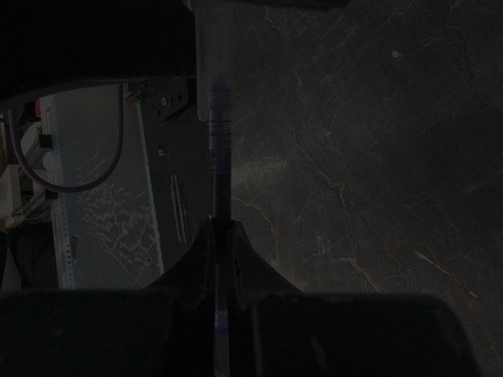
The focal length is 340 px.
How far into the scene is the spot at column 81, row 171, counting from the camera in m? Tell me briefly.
Somewhere near 0.55 m.
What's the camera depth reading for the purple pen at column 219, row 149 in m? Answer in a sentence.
It's roughly 0.14 m from the lens.
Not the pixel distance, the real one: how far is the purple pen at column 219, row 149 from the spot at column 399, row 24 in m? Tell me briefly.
Roughly 0.13 m in a straight line.
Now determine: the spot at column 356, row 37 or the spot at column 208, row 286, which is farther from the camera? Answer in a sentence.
The spot at column 356, row 37 sits farther back.
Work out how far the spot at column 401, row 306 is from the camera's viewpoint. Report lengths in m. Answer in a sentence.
It's 0.03 m away.
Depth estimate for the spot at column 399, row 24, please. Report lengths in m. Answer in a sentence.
The depth is 0.19 m.
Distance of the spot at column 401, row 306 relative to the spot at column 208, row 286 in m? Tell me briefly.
roughly 0.05 m
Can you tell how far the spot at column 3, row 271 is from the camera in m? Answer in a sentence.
The spot at column 3, row 271 sits about 0.84 m away.
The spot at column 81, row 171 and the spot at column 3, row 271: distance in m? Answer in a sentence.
My estimate is 0.53 m.
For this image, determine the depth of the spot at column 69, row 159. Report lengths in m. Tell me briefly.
Around 0.60 m.
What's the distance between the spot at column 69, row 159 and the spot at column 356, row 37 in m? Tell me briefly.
Around 0.56 m, point to point.
